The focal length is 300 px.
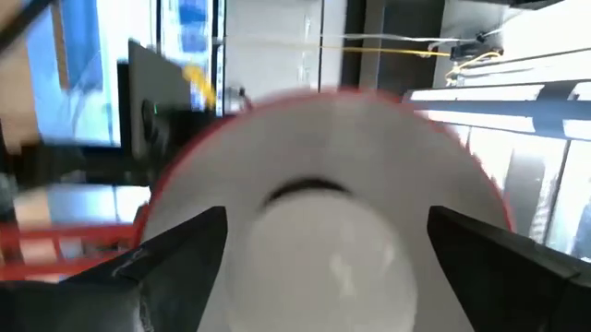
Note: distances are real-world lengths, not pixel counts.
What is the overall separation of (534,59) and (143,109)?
8.218 ft

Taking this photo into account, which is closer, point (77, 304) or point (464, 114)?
point (77, 304)

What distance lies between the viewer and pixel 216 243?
96 millimetres

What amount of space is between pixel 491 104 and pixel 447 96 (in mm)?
367

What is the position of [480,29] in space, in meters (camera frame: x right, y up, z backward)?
(1.504, 1.146, -2.483)

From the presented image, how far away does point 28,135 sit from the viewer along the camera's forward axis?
0.647 metres

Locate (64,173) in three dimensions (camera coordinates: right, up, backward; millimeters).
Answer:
(-432, -13, -538)

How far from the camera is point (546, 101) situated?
1.144 m

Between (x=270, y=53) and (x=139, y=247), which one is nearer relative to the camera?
(x=139, y=247)

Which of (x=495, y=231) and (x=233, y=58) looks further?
(x=233, y=58)

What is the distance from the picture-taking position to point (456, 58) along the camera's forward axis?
8.403 ft

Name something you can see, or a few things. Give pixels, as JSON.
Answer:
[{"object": "bulb", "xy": [322, 254]}]

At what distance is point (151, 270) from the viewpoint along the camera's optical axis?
0.204 ft

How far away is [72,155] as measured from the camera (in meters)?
0.543

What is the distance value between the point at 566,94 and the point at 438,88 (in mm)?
854

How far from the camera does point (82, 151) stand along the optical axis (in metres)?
0.556

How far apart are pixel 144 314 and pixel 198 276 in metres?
0.023

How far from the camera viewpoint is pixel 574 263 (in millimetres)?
63
